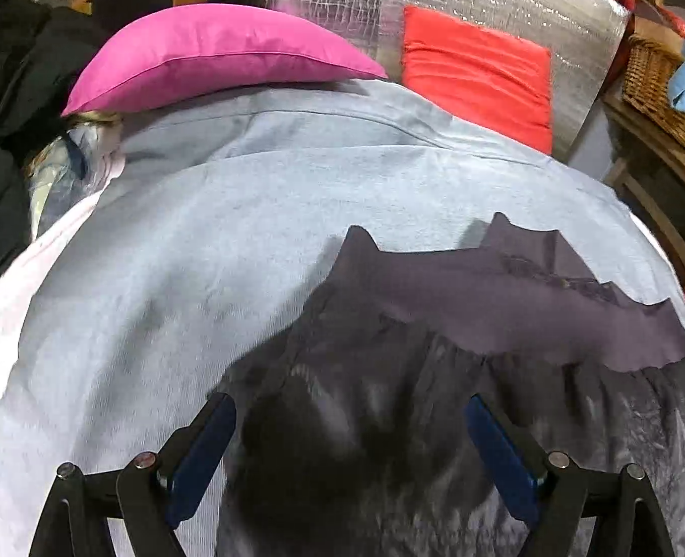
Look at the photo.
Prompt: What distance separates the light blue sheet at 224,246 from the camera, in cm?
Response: 25cm.

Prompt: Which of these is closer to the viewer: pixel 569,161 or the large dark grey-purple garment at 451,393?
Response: The large dark grey-purple garment at 451,393.

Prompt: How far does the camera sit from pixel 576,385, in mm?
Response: 144mm.

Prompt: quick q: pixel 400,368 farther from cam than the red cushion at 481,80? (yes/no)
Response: No.

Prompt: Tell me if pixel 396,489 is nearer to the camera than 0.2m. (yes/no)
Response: Yes.

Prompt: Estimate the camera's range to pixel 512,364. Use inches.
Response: 6in.

